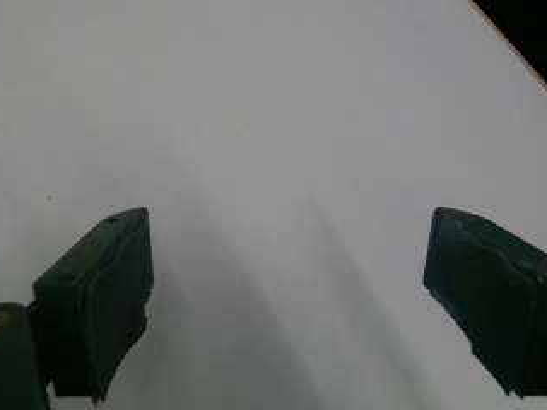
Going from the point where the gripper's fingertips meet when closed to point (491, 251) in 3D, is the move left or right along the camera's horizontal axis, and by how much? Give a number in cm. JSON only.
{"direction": "right", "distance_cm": 4.0}

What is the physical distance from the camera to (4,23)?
13.3cm

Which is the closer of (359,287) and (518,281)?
(518,281)

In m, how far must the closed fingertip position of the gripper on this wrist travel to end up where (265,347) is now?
0.042

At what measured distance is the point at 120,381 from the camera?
0.325ft

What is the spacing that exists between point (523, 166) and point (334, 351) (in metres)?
0.222

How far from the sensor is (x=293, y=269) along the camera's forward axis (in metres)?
0.142

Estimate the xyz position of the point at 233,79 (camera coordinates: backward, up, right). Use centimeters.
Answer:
(-17.6, 6.0, -1.9)

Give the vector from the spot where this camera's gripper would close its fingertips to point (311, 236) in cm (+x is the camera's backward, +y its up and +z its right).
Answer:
(-4.1, -0.6, 1.2)

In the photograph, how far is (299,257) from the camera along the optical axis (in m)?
0.146

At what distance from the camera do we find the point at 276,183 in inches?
6.21

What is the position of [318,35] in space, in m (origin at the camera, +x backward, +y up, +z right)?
(-0.230, 0.105, 0.028)

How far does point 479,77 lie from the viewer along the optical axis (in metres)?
0.312

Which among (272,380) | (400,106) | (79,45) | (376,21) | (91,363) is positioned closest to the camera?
(91,363)

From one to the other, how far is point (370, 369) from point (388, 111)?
0.489ft

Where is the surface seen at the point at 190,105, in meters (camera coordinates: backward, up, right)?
(-0.156, 0.042, -0.035)

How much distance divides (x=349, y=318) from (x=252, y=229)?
0.050m

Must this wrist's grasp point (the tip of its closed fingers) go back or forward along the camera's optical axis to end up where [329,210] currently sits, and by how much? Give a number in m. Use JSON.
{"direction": "forward", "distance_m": 0.052}

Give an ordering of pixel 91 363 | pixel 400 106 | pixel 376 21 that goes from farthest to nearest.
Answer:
pixel 376 21
pixel 400 106
pixel 91 363

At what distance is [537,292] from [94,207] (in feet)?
0.382

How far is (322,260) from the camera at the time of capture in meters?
0.150

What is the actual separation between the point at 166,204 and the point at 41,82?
6.3cm

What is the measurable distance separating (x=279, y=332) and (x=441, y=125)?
186mm

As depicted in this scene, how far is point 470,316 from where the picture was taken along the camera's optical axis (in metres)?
0.083

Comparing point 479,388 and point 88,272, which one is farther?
point 479,388

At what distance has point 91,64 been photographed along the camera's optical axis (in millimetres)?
142

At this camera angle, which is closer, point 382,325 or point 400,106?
point 382,325
